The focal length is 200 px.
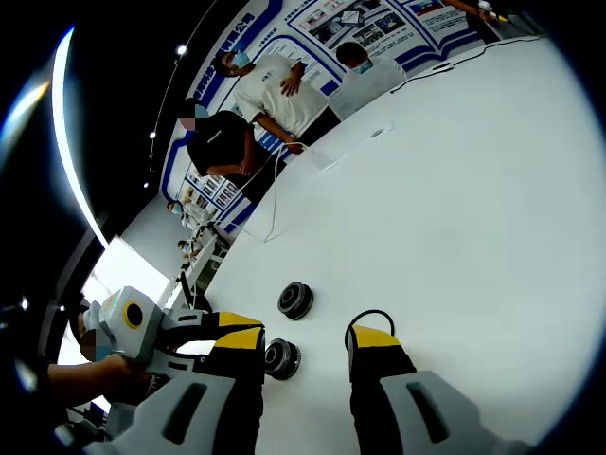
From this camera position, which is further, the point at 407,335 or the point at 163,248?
the point at 163,248

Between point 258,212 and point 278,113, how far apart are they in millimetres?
757

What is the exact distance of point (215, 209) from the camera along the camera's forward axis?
3470 mm

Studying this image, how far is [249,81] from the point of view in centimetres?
102.3

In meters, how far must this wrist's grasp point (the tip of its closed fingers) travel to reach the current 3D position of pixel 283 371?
0.074

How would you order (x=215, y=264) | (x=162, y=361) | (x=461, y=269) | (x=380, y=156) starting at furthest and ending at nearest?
(x=215, y=264) > (x=380, y=156) > (x=162, y=361) > (x=461, y=269)

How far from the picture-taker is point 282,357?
0.160 meters

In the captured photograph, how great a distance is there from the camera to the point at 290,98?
1.064m

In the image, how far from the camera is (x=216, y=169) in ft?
3.805

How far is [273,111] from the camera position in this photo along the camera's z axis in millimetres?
1135

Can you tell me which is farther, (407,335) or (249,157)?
(249,157)

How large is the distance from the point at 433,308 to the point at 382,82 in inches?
42.37

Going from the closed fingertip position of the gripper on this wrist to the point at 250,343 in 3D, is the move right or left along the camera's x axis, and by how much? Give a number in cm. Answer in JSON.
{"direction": "left", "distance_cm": 3.0}

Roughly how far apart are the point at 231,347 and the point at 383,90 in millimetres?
1131

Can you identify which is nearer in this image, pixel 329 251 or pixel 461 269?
pixel 461 269

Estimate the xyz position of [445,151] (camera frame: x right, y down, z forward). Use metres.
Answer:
(0.179, -0.108, 0.198)

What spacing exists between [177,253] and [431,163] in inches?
165.78

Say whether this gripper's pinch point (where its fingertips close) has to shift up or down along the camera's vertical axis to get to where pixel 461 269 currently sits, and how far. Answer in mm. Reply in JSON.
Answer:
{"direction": "up", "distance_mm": 37}

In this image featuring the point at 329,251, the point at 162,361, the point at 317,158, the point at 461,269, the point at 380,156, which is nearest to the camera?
the point at 461,269

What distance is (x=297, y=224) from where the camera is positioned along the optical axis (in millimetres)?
408

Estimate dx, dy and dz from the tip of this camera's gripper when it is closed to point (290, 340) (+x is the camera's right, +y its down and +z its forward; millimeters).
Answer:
(-22, 52, 70)

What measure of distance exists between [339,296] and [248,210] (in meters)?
3.301

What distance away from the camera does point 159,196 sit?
349.0 cm

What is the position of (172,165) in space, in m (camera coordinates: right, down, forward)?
(-2.428, -1.258, 2.887)

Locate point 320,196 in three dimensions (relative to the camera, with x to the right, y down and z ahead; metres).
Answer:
(0.028, -0.080, 0.416)

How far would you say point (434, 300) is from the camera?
0.114 metres

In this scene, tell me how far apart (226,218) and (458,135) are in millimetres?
3791
